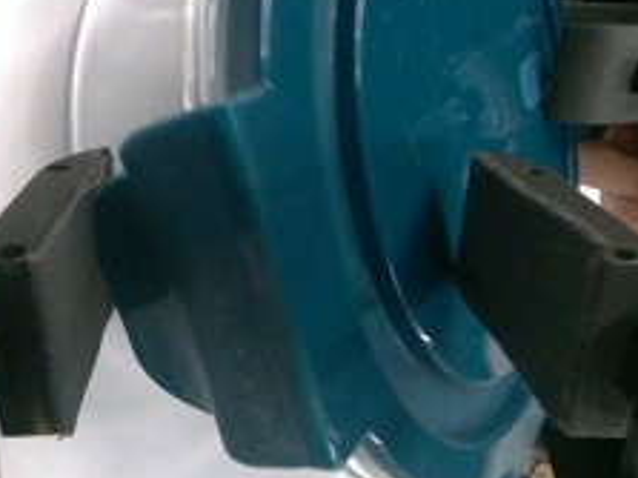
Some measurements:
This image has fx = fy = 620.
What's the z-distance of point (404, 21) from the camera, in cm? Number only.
10.9

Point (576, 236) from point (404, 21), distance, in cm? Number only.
5.0

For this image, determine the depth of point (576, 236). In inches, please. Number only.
3.2

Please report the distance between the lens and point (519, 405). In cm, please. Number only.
14.2

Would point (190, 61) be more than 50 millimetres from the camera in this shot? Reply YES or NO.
YES.

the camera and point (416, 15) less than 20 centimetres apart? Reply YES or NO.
YES.

